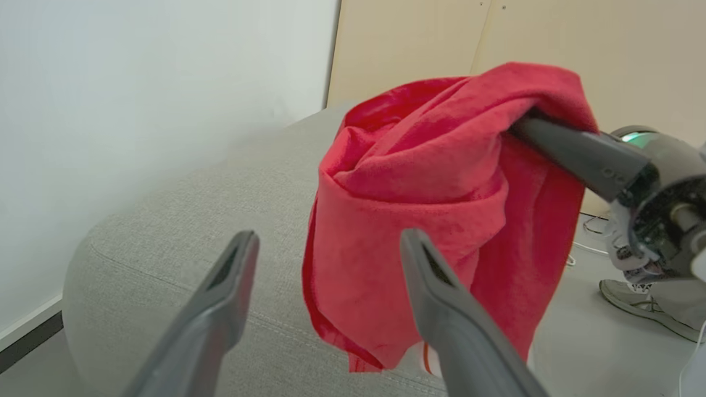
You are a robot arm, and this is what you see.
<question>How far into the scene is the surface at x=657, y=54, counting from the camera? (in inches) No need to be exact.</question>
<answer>Approximately 48 in.</answer>
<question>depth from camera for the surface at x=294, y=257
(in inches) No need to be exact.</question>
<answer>Approximately 15 in.</answer>
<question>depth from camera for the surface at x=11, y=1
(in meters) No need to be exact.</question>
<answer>Approximately 0.42 m.</answer>
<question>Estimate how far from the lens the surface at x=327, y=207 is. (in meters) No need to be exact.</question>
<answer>Approximately 0.18 m.</answer>
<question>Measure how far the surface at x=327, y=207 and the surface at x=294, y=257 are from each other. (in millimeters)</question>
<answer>Approximately 225 mm.</answer>
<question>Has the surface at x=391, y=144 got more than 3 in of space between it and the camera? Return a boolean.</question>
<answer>True</answer>
